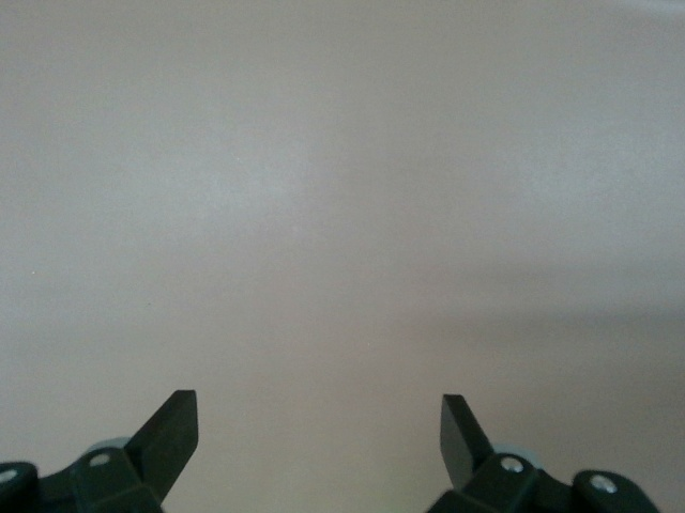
Can you tell me whether the point at (384, 392) or the point at (124, 455) is closer to the camera? Answer: point at (124, 455)
please estimate depth for the point at (441, 148)
Measure in mm. Just the number. Answer: 614
Report the point-to-point distance between the point at (217, 494) and the point at (283, 432). Measure in mm. Just the number. Answer: 160
Calculate the distance from the point at (124, 455) to the point at (264, 124). Measure in mm. Just the number. Answer: 582
Distance, the point at (384, 392) to the point at (441, 148) (mm)? Just the number. Answer: 387
Say the depth of the point at (283, 432). Measure in mm. Just the number. Answer: 670
Is the point at (113, 330) at less than 1500 mm from the camera? (yes/no) Answer: Yes.
